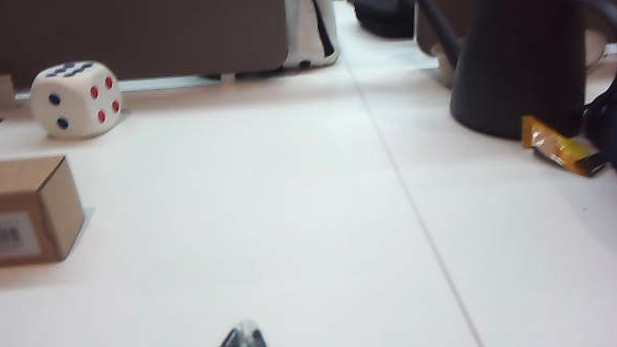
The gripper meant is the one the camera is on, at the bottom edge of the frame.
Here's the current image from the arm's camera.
[INFO] gripper approach distance the box at <15, 213>: 8.6 inches
[INFO] the box at <15, 213> sideways distance from gripper: Left by 8.1 inches
